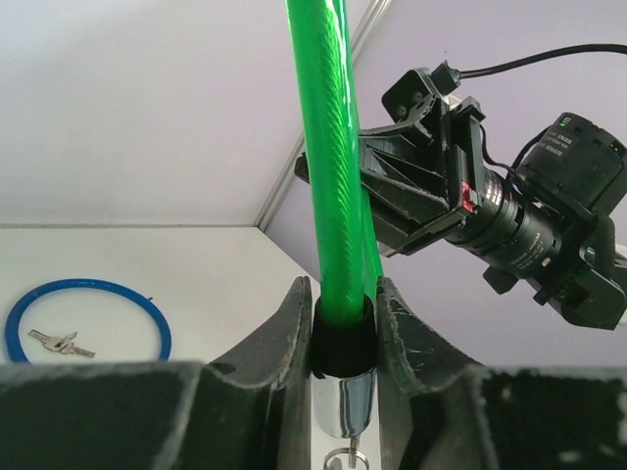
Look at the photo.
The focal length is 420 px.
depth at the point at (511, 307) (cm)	77.0
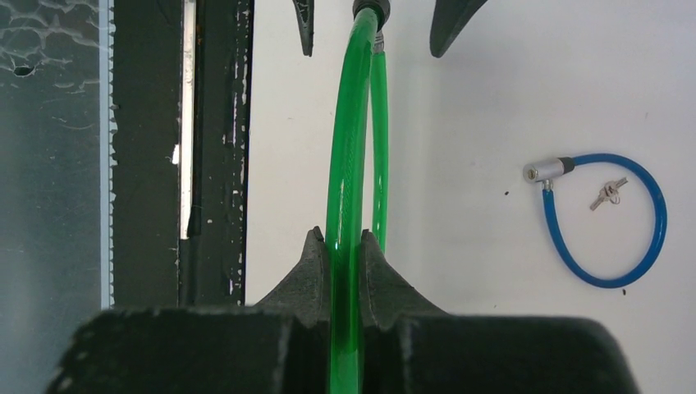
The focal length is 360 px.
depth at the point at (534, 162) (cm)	43.8
